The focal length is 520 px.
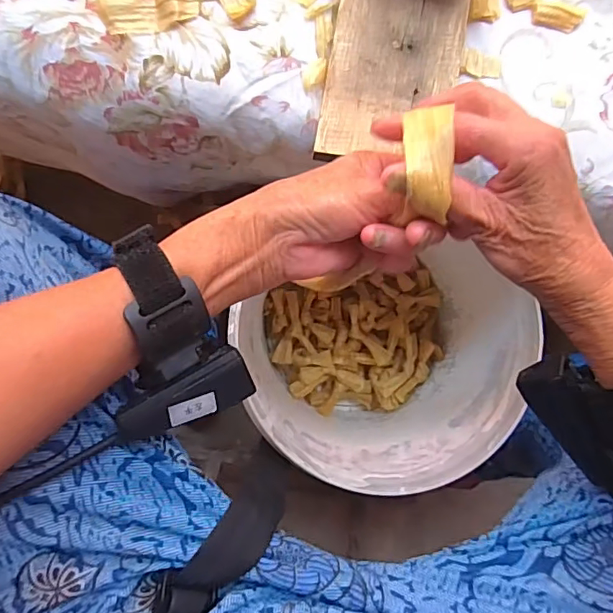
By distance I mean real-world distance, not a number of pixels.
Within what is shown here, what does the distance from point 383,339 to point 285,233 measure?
416 mm

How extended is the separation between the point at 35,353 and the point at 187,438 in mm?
451

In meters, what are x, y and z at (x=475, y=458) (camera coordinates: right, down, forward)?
(0.141, 0.124, 0.441)

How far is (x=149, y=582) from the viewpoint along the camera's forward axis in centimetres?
30.2

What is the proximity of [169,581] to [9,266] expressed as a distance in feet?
0.598

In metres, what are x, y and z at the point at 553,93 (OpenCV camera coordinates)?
(0.167, -0.145, 0.332)

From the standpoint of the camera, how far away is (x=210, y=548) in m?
0.297

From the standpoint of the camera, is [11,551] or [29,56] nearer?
[11,551]

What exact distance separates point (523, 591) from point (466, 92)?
0.278 metres

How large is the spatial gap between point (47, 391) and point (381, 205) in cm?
17.7

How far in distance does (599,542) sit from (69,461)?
295 millimetres

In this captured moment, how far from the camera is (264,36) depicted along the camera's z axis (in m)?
0.321

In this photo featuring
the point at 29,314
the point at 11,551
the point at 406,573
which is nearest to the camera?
the point at 29,314

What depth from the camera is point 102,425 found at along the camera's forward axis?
11.30 inches

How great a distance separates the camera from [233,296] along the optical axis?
0.272 m

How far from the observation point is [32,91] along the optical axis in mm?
345

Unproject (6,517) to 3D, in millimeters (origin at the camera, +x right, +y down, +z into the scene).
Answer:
(-144, 100, 265)

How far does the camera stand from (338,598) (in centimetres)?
30.0

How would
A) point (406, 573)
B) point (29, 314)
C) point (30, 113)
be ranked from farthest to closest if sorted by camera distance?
point (30, 113), point (406, 573), point (29, 314)

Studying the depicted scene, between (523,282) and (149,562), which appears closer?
(523,282)

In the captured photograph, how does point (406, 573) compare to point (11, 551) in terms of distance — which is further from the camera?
point (406, 573)

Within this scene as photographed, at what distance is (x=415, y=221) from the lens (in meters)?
0.259

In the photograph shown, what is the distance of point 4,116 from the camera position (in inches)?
14.60
